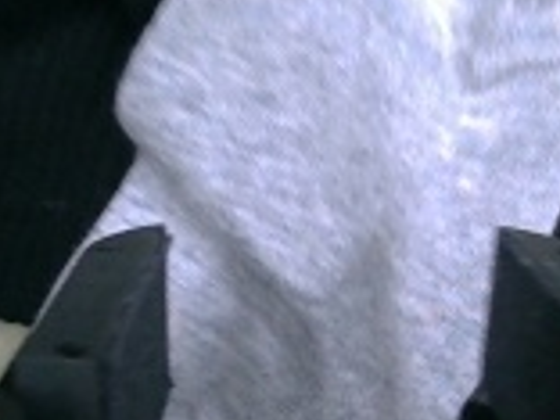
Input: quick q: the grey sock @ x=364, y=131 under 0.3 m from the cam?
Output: Yes.
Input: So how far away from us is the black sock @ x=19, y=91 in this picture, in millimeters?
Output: 135 mm.
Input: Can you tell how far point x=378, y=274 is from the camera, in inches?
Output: 4.5 in.
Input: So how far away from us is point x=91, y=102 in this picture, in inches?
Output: 5.3 in.
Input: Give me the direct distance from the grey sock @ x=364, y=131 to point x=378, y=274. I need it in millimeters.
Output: 21 mm.
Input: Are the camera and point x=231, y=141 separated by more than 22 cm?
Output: No.
